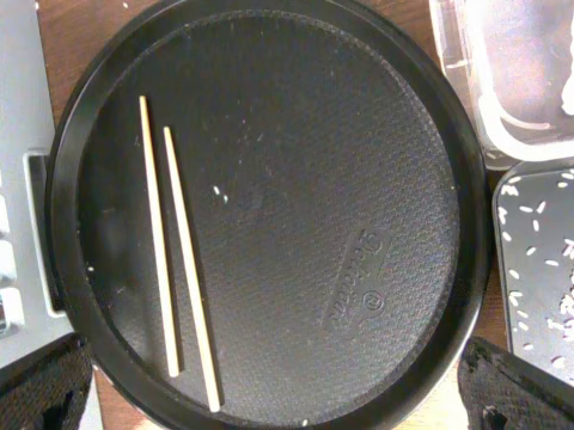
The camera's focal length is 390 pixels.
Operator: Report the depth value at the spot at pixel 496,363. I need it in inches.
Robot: 3.2 inches
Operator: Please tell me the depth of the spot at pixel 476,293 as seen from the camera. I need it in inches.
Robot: 9.6 inches
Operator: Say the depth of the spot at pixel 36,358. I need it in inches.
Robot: 2.9 inches
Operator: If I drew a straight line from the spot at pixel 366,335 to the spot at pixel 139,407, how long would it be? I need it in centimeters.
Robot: 21.1 centimeters
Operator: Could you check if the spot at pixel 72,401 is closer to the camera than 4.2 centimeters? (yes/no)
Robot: no
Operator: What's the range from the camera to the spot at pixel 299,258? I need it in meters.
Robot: 0.295 meters
